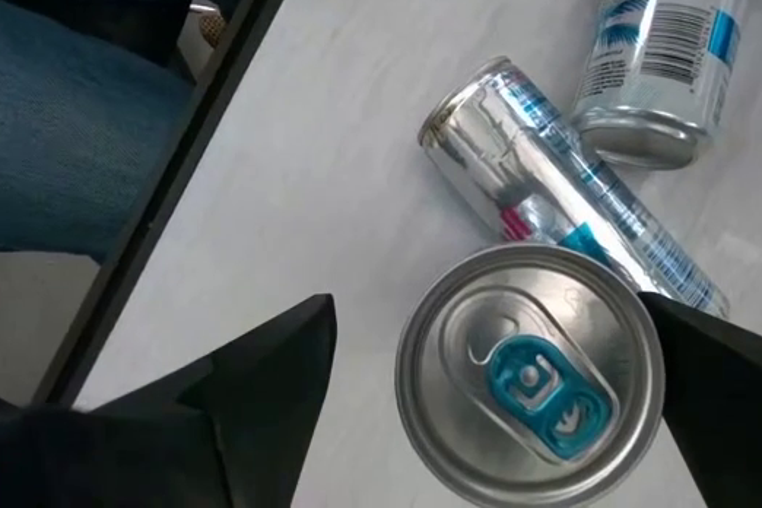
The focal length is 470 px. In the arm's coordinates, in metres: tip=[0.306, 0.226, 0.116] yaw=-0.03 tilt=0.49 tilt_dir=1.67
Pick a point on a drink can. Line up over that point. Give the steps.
Drink can: pixel (548, 194)
Spot straight below the gripper: (481, 325)
Error right in the image: about 0.029 m
Error up in the image: about 0.048 m
Image right, in the arm's axes = (cos(yaw), sin(yaw)) = (cos(-0.03), sin(-0.03)) = (1.000, -0.030)
Image up, in the arm's axes = (-sin(yaw), cos(yaw)) = (0.030, 1.000)
Move = error right * image right + error up * image up = 0.029 * (1.000, -0.030) + 0.048 * (0.030, 1.000) = (0.030, 0.047) m
Goal = tip + move = (0.306, 0.226) + (0.030, 0.047) = (0.336, 0.273) m
Length of the move = sqrt(0.030^2 + 0.047^2) = 0.056 m
Lined up before the move (within 0.02 m)? 0.056 >= 0.02, so no
